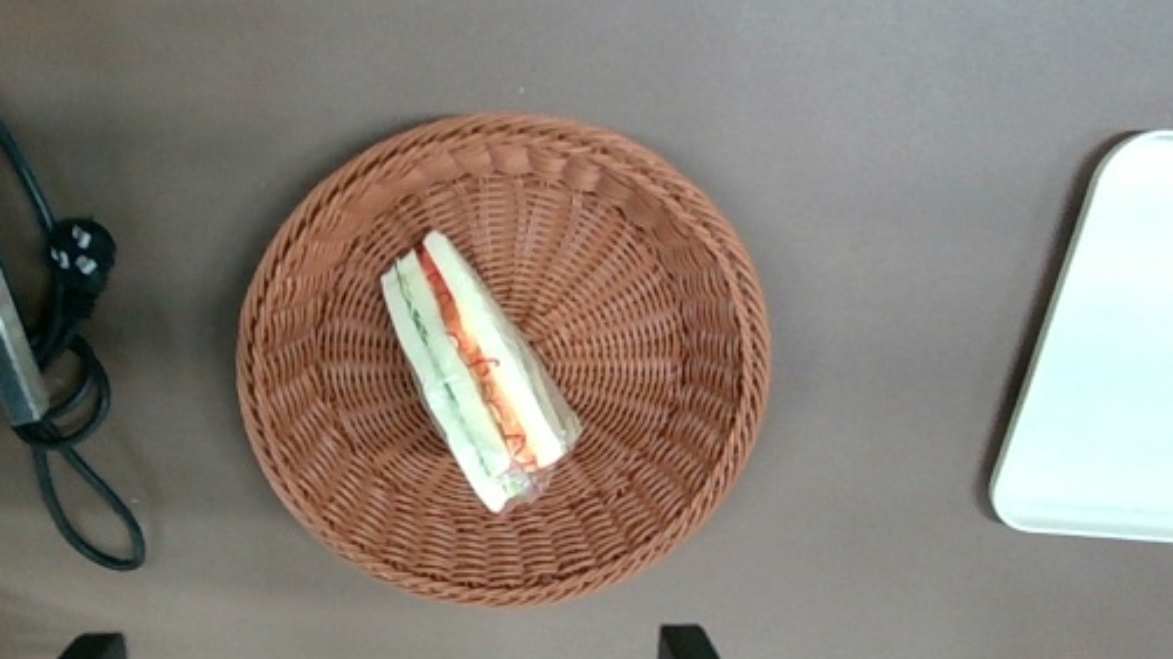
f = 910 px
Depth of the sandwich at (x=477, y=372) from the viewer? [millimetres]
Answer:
460 mm from the camera.
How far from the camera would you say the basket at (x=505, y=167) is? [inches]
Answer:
Its depth is about 19.4 in.
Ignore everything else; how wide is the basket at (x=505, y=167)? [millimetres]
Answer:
293 mm, roughly.
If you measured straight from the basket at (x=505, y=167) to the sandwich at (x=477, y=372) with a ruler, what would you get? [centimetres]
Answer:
Looks like 11.7 cm.
